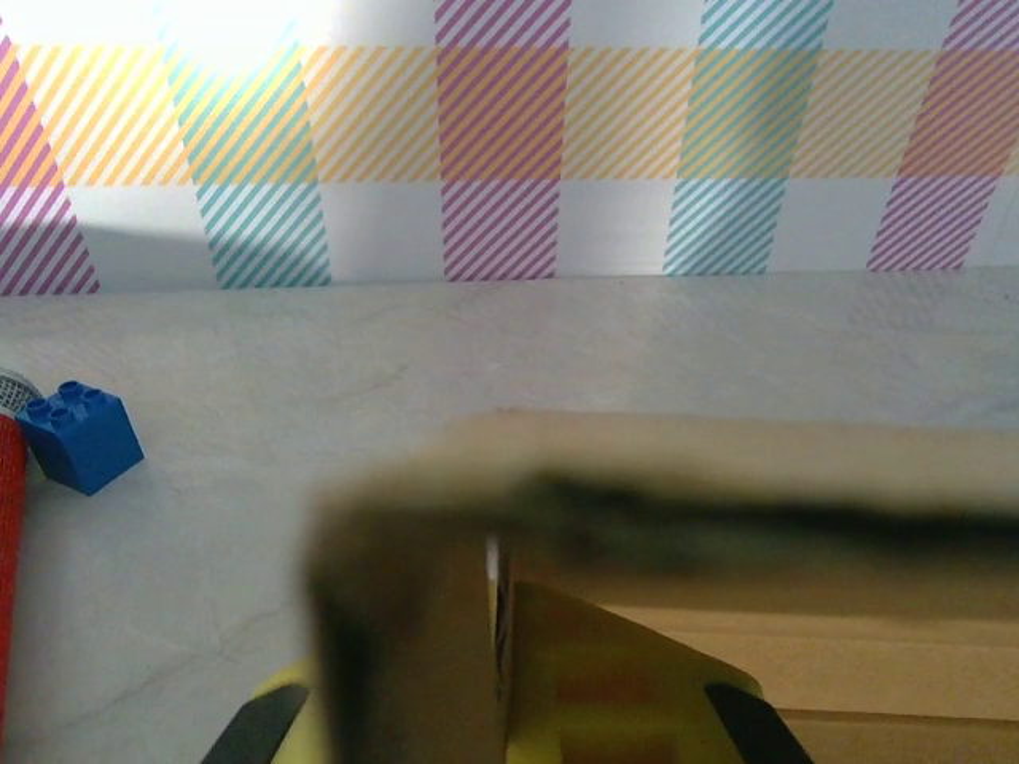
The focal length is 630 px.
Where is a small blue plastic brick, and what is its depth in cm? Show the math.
Pixel: (80, 433)
Edges: (57, 392), (109, 483)
Span in pixels = √((109 − 57)² + (483 − 392)²) = 105 px
Real span ≈ 5.0 cm
Distance = focal length × real span ÷ span in pixels = 630 × 5.0 ÷ 105 = 30.0 cm
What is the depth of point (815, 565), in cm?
27.2
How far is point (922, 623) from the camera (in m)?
0.247
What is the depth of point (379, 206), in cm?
45.9
